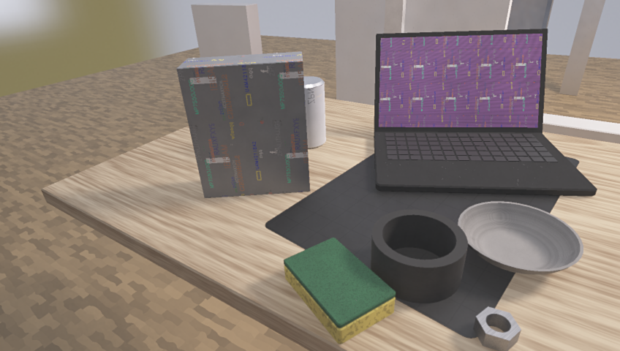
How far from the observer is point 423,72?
2.380 ft

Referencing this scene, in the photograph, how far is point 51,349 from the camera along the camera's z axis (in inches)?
46.95

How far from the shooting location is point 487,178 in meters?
0.571

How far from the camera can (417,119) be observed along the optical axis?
733 millimetres

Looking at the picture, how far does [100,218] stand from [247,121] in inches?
10.07

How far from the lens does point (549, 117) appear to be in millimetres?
1611

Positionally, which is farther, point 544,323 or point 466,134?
point 466,134

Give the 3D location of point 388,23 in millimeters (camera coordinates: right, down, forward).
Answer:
(354, -687, 1729)

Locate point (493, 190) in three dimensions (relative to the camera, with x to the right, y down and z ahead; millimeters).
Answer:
(264, 22, 551)

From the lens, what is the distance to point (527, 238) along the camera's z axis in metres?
0.460

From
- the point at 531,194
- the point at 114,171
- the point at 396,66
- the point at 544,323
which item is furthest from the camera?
the point at 396,66

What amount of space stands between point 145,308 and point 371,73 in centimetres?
143.5

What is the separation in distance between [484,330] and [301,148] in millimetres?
322

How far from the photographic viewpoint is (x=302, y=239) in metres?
0.487

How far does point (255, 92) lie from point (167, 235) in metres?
0.222

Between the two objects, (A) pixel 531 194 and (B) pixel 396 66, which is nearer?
(A) pixel 531 194

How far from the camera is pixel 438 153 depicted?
650mm

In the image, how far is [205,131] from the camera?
53.2 cm

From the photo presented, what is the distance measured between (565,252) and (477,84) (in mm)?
389

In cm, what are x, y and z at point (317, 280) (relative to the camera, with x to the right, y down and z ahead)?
(0.8, 10.5, 38.4)

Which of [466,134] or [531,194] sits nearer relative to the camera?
[531,194]

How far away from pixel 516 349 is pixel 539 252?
14.4cm

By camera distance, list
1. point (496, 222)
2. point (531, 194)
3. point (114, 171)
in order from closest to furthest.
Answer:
1. point (496, 222)
2. point (531, 194)
3. point (114, 171)
